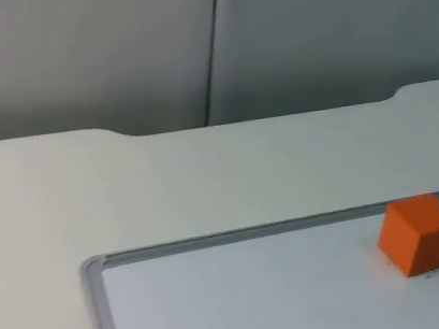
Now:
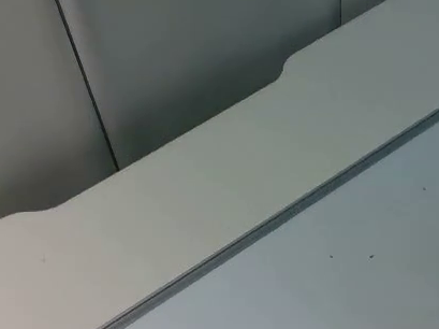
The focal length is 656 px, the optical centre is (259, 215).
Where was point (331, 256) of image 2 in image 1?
[385, 264]
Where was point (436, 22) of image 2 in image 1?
out of view
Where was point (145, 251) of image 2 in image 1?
[207, 200]
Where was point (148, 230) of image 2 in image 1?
[217, 184]
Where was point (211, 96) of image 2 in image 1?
[317, 96]
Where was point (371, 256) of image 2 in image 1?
[426, 278]
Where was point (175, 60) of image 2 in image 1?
[296, 48]
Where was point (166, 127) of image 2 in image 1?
[265, 109]
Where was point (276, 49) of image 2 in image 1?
[393, 76]
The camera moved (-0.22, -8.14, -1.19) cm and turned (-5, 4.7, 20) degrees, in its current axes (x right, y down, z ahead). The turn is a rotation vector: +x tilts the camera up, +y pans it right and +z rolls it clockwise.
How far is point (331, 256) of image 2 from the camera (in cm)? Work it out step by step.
Same point in image 1: (385, 264)
Lens distortion: small
With the camera's turn undone = (385, 264) rotated by (5, -4.7, -20) degrees = (330, 171)
Shift in y = 171 − 256 = -85 px
Pixels from centre = 171 − 215 = -44 px
Depth = (focal length × move down − pixels from centre × move ahead) / shift = (656 × (-8.14) − (-44) × (-1.19)) / (-85) = (-5339.84 − 52.36) / (-85) = -5392.2 / (-85) = 63.4 cm
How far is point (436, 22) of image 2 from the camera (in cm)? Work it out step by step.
Same point in image 1: out of view, so can't triangulate
Depth ≈ 92.5 cm
